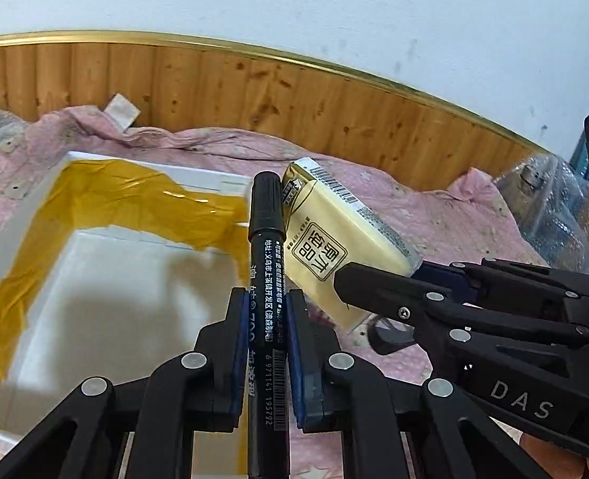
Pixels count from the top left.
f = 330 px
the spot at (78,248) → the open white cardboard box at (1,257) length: 16.0 centimeters
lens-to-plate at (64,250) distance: no plate in this image
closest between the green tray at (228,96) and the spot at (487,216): not found
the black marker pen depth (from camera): 12.1 centimeters
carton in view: yes
